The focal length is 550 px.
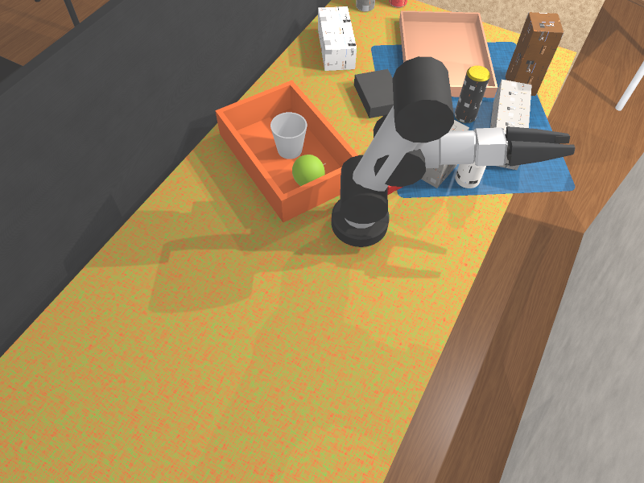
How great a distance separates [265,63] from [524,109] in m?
0.677

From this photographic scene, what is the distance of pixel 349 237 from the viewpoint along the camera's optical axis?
1.100 metres

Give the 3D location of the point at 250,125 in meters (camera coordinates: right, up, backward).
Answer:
(-0.170, 0.278, -1.308)

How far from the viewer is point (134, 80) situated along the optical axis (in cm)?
104.0

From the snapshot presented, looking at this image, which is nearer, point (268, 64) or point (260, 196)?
point (260, 196)

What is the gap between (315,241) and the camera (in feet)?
3.710

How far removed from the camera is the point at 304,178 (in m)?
1.153

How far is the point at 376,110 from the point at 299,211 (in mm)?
347

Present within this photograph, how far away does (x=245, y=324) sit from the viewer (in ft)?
3.360

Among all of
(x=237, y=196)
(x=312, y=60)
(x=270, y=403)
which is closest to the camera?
(x=270, y=403)

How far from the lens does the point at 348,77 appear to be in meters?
1.413

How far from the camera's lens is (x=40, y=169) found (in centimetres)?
92.5

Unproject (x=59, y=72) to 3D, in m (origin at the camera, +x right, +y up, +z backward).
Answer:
(-0.420, 0.270, -0.875)

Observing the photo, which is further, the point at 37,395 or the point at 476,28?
the point at 476,28

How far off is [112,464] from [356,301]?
503 millimetres

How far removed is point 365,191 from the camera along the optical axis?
1.000m

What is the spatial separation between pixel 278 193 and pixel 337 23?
59.0 centimetres
